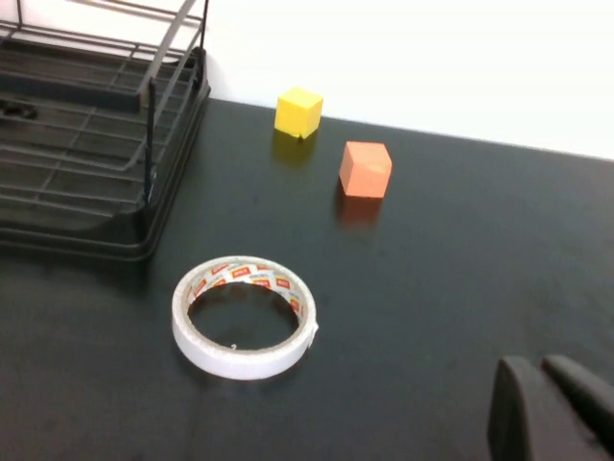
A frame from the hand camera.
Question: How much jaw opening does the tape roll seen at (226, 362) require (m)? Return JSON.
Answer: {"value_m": 0.092}

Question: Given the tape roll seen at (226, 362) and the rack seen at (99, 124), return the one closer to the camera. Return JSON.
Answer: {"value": "tape roll"}

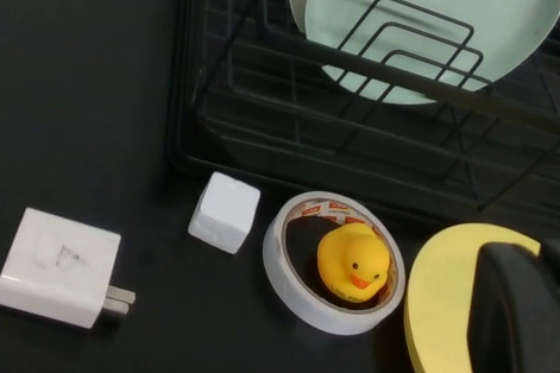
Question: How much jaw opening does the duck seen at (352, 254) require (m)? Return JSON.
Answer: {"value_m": 0.047}

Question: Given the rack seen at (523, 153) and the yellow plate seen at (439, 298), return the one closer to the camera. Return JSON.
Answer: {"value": "yellow plate"}

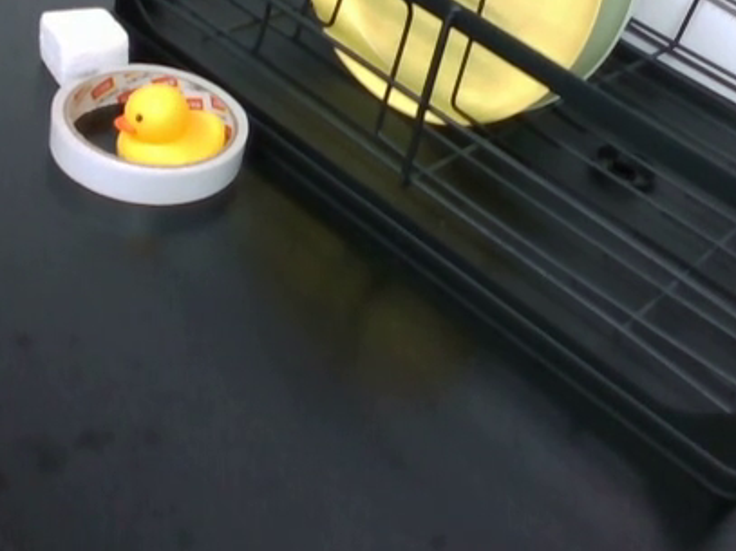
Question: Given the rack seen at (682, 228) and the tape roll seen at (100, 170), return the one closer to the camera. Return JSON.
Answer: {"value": "tape roll"}

